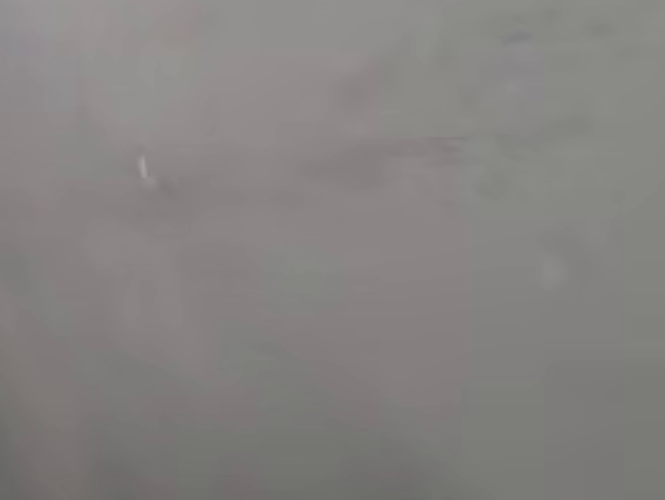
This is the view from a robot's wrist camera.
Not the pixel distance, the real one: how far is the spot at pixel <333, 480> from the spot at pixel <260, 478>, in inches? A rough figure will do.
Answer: Approximately 3 inches.
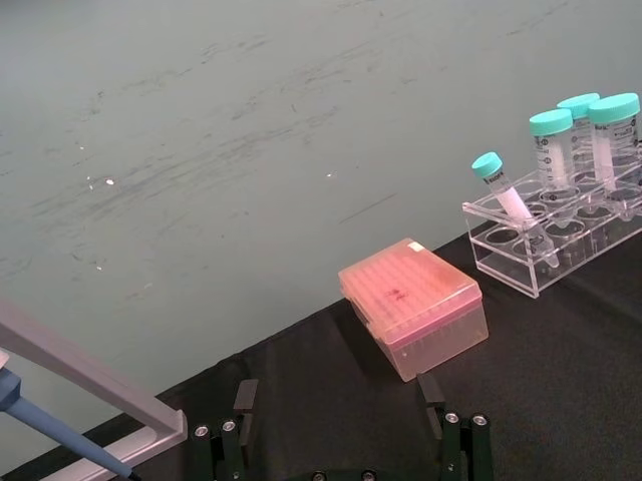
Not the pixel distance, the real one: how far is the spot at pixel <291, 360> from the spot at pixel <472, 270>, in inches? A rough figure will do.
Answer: Approximately 8 inches.
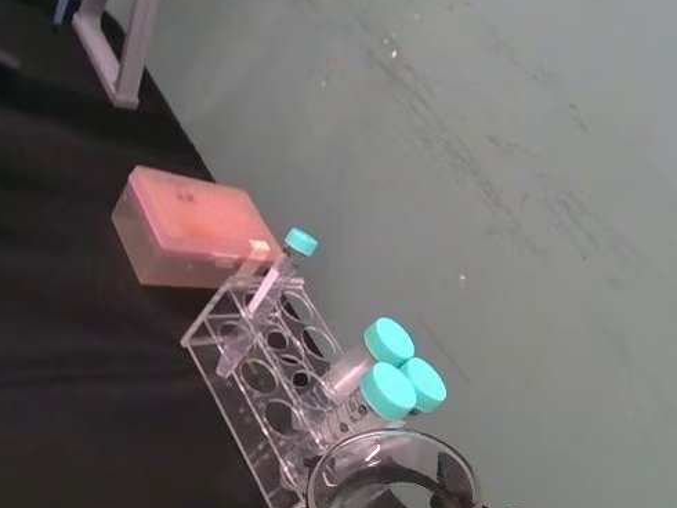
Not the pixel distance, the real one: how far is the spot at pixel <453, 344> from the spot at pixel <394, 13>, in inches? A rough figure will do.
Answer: Approximately 19 inches.
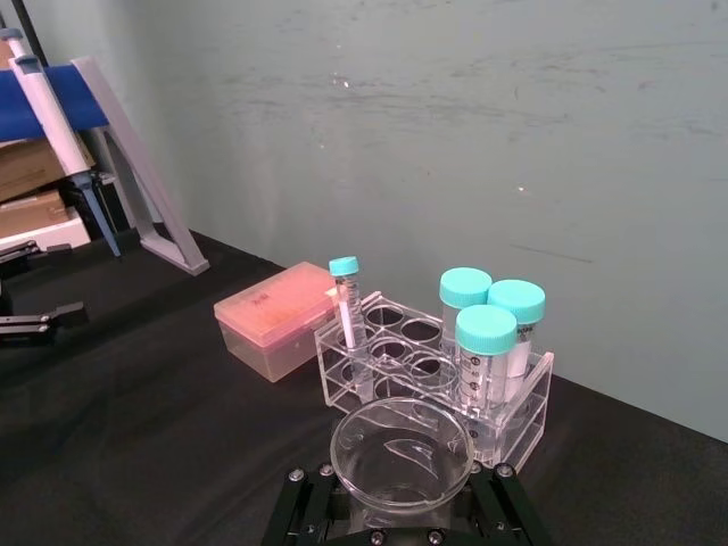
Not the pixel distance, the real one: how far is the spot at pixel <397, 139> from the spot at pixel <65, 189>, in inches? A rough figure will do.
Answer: Approximately 61 inches.
